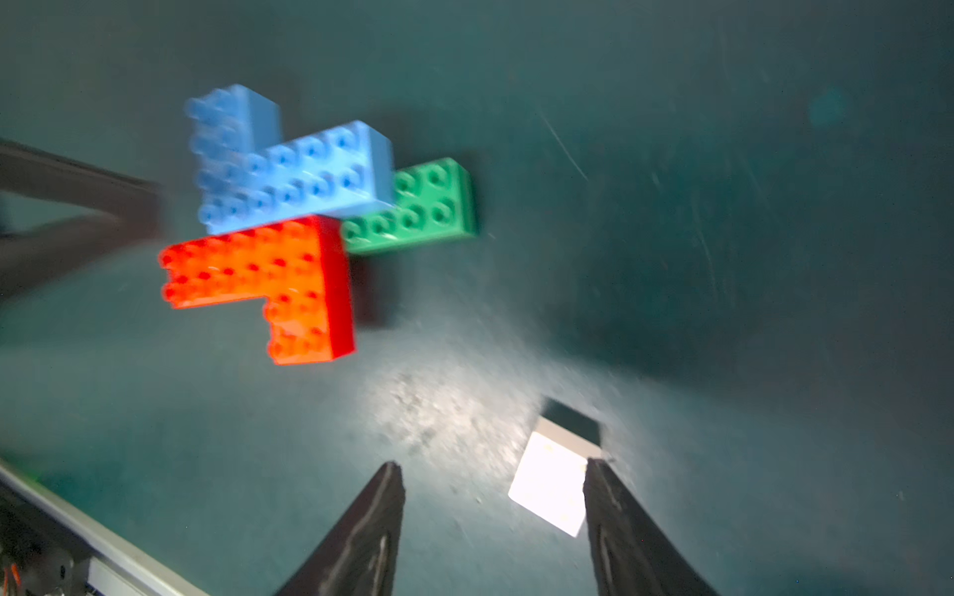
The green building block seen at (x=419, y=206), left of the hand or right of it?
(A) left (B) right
(A) left
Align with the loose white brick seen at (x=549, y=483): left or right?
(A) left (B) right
(B) right
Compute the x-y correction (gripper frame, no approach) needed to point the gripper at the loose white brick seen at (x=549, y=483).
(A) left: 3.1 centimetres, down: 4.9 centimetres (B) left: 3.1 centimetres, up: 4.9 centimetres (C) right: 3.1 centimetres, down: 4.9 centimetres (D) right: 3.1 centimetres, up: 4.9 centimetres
(C) right: 3.1 centimetres, down: 4.9 centimetres
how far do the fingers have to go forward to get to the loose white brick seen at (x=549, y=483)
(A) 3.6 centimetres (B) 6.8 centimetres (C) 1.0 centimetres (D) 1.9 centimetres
(A) 3.6 centimetres
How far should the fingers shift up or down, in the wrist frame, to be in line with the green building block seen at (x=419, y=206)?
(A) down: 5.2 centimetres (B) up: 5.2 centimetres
(B) up: 5.2 centimetres
